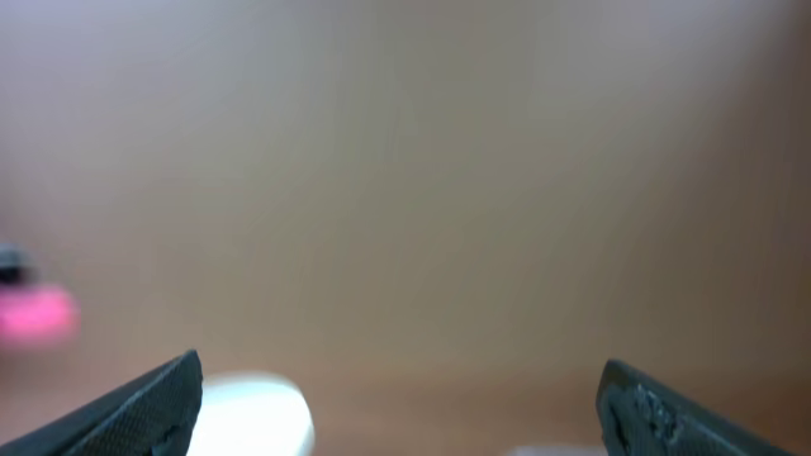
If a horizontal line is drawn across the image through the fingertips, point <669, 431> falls below it.
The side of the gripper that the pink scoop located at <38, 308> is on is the left.
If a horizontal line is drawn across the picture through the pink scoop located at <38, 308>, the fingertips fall below it.
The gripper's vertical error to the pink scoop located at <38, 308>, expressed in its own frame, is 0.134 m down.
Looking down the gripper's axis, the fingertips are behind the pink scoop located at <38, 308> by 0.211 m.
